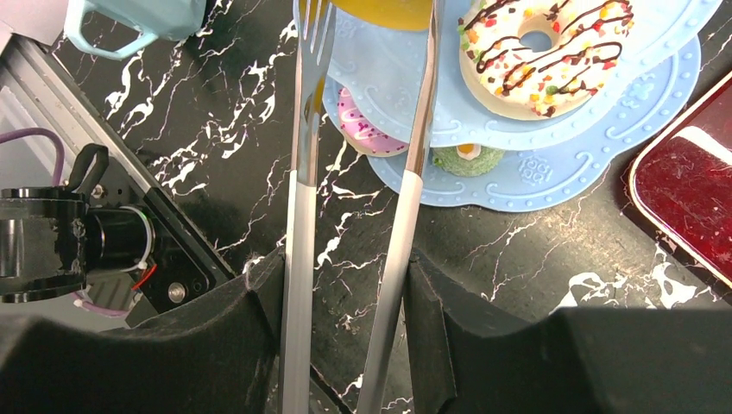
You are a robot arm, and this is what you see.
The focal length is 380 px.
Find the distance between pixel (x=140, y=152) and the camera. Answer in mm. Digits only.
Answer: 393
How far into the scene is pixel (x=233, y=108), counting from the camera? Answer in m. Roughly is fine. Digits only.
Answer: 0.36
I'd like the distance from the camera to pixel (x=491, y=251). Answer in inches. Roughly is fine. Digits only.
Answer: 11
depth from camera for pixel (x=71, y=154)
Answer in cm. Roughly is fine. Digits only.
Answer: 42
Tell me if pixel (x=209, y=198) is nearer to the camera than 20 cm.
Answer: No.
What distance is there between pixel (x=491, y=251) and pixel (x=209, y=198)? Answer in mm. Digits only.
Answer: 265
